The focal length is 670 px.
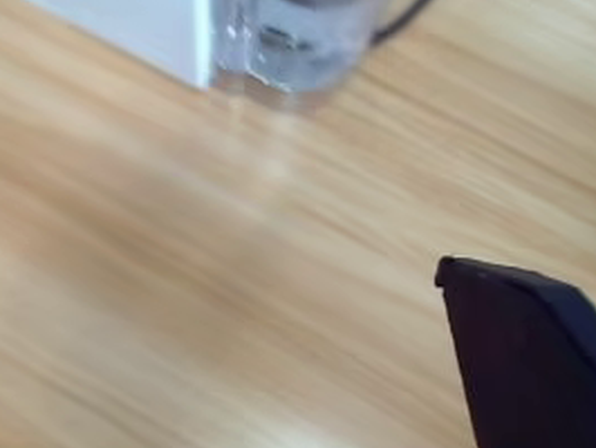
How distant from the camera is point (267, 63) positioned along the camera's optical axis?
33.9 cm

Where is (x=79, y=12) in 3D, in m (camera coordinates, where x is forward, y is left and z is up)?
(0.360, 0.117, 0.113)

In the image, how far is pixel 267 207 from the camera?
0.363m

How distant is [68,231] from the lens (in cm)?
34.6

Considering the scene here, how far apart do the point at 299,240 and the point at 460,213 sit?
0.284 ft

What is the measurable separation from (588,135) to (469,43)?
0.263 ft

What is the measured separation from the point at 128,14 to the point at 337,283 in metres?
0.171

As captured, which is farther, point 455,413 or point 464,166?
point 464,166

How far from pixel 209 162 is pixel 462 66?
148 mm

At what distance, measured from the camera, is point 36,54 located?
1.214ft

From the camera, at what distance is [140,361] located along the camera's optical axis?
1.093 feet

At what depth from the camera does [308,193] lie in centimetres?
36.8

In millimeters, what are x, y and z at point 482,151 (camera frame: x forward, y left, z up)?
(385, -97, 37)

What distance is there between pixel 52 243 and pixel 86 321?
0.047m

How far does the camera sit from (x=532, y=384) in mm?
96

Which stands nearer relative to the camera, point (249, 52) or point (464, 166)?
point (249, 52)

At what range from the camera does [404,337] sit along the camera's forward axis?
354 mm

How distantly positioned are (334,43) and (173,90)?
0.101m

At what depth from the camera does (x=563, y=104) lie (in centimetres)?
39.7

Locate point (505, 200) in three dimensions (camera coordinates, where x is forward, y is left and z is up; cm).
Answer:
(38.0, -10.8, 1.1)
